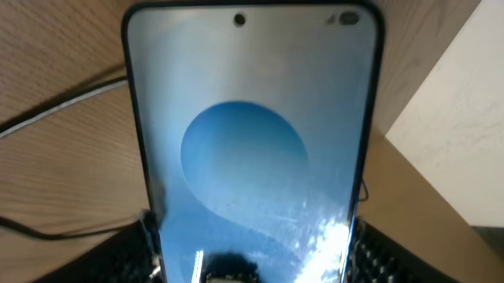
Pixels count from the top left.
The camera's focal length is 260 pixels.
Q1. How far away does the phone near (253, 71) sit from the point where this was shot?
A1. 7.3 centimetres

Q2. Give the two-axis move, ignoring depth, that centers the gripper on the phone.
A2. 0.1 centimetres right, then 5.8 centimetres up

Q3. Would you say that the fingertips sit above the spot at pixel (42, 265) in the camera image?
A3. yes

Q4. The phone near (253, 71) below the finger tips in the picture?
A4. no

